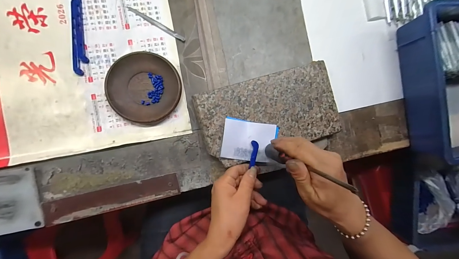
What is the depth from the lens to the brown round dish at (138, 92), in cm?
32.2
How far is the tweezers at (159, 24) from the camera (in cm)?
33.3
